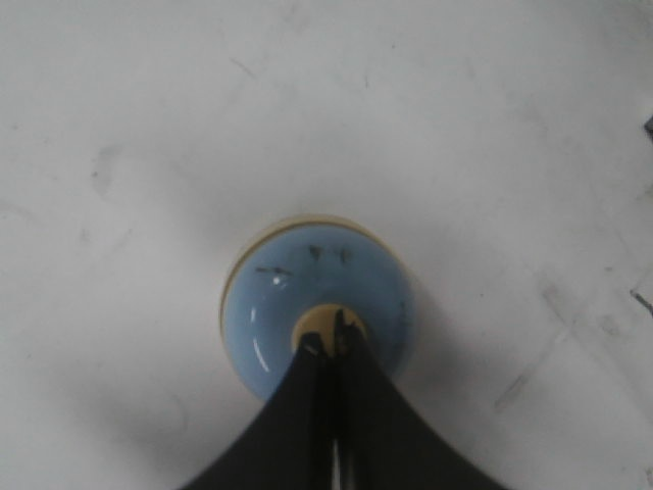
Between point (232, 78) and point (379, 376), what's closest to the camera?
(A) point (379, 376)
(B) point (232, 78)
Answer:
(A) point (379, 376)
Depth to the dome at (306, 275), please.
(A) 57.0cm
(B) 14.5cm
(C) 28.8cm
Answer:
(B) 14.5cm
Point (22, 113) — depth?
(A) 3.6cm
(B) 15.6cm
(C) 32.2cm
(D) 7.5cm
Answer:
(B) 15.6cm
